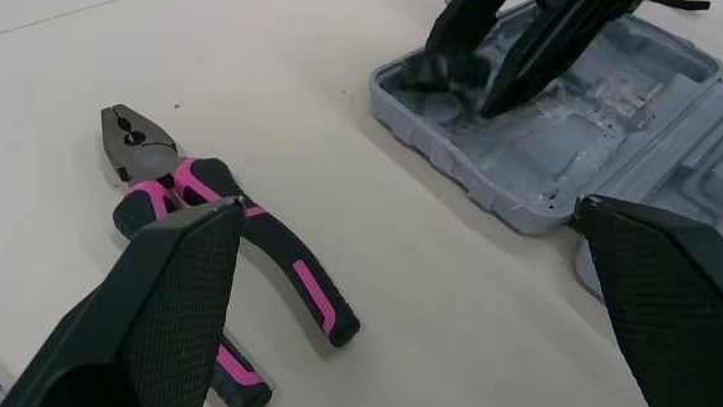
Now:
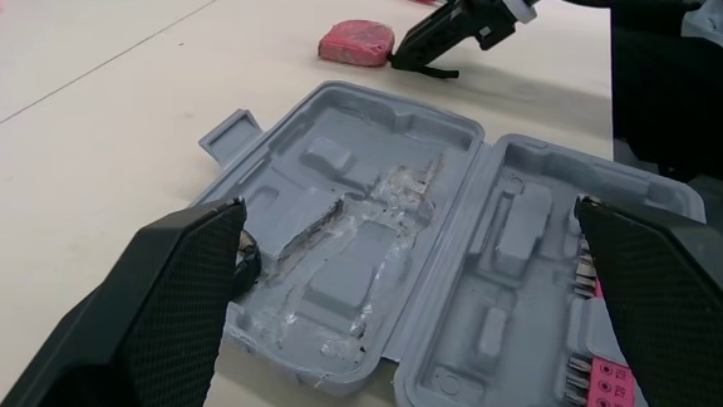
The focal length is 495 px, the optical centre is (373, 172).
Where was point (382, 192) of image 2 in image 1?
[598, 96]
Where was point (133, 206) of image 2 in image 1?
[369, 44]
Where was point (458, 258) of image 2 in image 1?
[669, 164]
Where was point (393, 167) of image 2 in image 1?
[614, 78]
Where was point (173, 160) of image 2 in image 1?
[407, 19]
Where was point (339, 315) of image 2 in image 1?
[536, 175]
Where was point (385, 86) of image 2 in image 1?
hidden
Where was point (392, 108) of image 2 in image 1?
[627, 27]
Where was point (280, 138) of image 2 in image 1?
[511, 21]
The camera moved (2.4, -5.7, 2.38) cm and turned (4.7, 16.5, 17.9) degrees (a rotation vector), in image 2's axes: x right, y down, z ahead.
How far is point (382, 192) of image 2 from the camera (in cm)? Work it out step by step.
In image 1: (598, 96)
Lens distortion: small
With the camera's turn undone = (598, 96) rotated by (-4.7, -16.5, -17.9) degrees = (418, 102)
Parallax in y = 102 - 192 = -90 px
Pixels from centre = 102 - 172 = -70 px
Depth = (focal length * move down - pixels from centre * move ahead) / parallax = (495 * (-5.7) - (-70) * 2.38) / (-90) = (-2821.5 - (-166.6)) / (-90) = -2654.9 / (-90) = 29.5 cm
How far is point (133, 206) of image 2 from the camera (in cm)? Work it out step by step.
In image 1: (369, 44)
Lens distortion: small
With the camera's turn undone = (369, 44) rotated by (-4.7, -16.5, -17.9) degrees = (190, 111)
Parallax in y = 111 - 206 = -95 px
Pixels from centre = 111 - 172 = -61 px
Depth = (focal length * move down - pixels from centre * move ahead) / parallax = (495 * (-5.7) - (-61) * 2.38) / (-95) = (-2821.5 - (-145.18)) / (-95) = -2676.32 / (-95) = 28.2 cm
